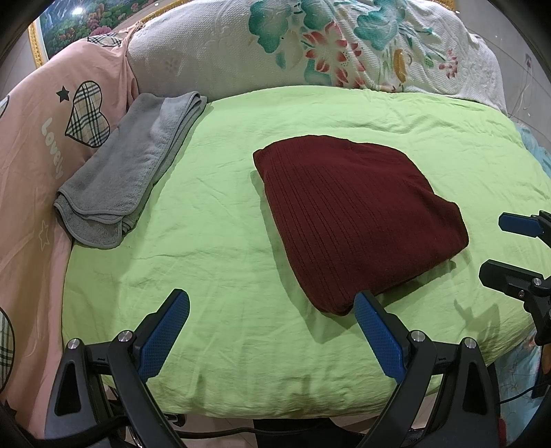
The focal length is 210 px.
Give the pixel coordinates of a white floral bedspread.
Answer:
(327, 45)

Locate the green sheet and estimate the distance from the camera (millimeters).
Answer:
(214,241), 295 millimeters

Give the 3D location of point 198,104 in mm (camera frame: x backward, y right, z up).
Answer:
(-505, -209, 367)

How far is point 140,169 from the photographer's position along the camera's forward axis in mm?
373

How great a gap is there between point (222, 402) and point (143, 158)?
0.479m

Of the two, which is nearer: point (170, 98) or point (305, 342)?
point (305, 342)

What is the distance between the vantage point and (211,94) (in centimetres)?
54.7

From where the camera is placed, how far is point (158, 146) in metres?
0.417

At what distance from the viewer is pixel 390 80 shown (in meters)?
0.477

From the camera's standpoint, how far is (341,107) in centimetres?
45.8

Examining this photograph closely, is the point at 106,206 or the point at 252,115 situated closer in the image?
the point at 106,206

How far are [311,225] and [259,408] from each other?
0.691 ft

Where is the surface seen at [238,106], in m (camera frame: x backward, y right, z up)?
(-0.516, -0.092, 0.352)

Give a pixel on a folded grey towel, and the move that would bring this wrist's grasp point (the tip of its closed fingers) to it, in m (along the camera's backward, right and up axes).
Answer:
(131,169), offset (-0.241, -0.301, 0.171)

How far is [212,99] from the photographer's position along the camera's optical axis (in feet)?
1.844

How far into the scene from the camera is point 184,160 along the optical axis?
0.440m

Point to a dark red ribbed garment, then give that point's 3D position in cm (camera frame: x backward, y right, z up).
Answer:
[355, 214], at (-20.4, 8.5, 1.9)

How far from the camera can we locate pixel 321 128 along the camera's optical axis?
425 mm

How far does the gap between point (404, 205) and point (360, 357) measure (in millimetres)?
175

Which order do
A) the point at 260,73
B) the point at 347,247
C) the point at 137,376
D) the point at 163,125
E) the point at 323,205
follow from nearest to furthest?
the point at 137,376 → the point at 347,247 → the point at 323,205 → the point at 163,125 → the point at 260,73

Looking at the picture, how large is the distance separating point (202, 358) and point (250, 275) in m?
0.118
